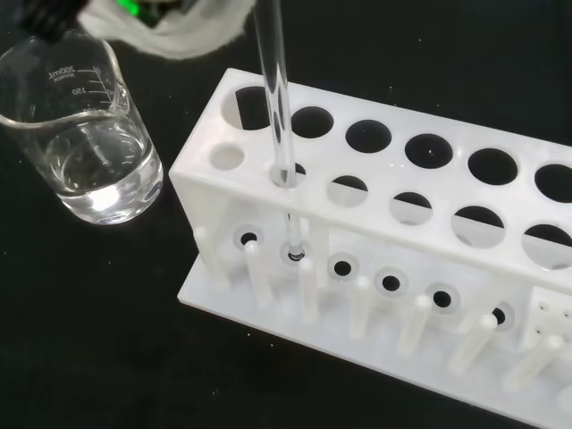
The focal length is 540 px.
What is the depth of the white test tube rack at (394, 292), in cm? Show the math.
Actual size ≈ 13.2 cm
Opposite edges: (355, 363), (414, 111)
Size in pixels = √((414 - 355)² + (363 - 111)²) = 259 px
Depth = focal length · actual size / size in pixels = 540 · 13.2 / 259 = 27.5 cm
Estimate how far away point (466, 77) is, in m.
0.387
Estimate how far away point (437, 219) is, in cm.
23.1
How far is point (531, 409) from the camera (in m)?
0.269
